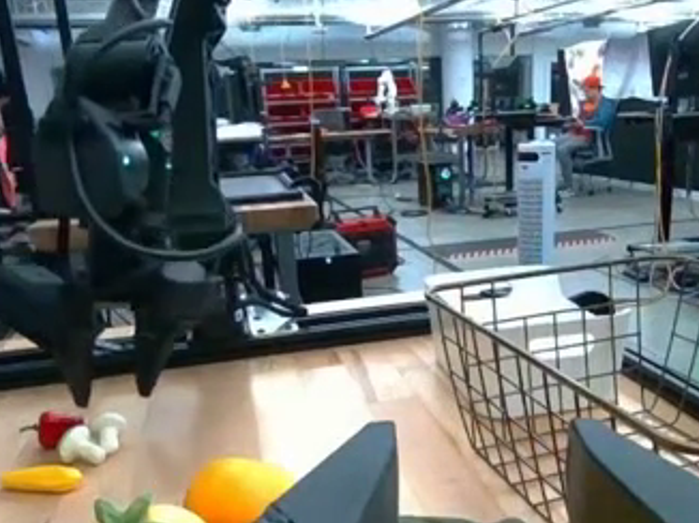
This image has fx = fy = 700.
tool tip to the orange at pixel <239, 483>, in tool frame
11.5 cm to the left, then 16.3 cm down, then 25.6 cm forward

